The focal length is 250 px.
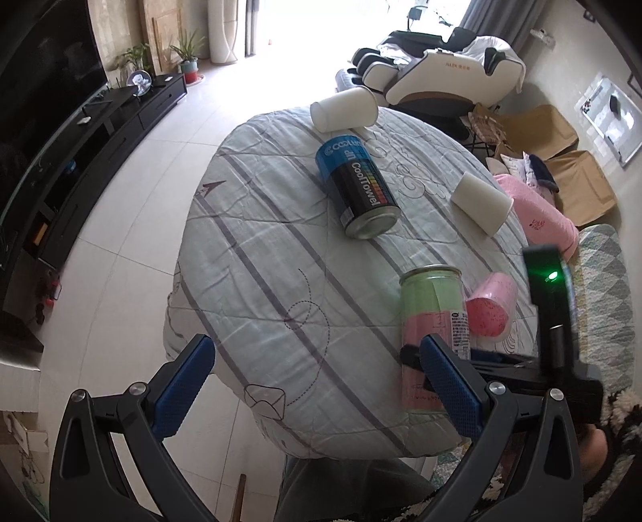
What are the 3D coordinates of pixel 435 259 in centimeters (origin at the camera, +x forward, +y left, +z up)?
(28.5, -15.1, 0.6)

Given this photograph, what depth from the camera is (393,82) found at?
1273 millimetres

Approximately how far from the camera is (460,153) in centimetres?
39.4

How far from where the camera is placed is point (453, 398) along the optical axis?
0.072m

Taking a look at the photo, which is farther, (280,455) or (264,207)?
(280,455)

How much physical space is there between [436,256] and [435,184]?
134 mm

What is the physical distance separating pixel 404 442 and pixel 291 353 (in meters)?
0.156

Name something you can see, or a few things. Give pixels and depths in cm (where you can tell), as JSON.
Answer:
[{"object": "can", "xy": [433, 317], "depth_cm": 19.0}, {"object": "patterned rug", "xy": [605, 289]}, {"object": "glossy white tile floor", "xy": [133, 168], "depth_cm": 110.3}, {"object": "pink blanket", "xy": [537, 217]}, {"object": "white massage chair", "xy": [441, 76], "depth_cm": 110.7}]

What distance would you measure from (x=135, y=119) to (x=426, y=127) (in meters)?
1.612

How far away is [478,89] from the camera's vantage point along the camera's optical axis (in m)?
1.150

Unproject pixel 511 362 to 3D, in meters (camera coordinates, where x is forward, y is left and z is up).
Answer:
(0.155, -0.175, -0.087)

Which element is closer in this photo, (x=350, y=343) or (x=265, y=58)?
(x=350, y=343)

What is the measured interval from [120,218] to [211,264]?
1193 millimetres

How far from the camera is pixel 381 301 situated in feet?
0.831

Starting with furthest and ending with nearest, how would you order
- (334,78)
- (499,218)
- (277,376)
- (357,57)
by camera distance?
(334,78) → (357,57) → (499,218) → (277,376)

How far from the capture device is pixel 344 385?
21.4 centimetres

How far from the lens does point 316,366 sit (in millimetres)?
218

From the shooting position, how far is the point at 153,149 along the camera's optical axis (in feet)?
3.860
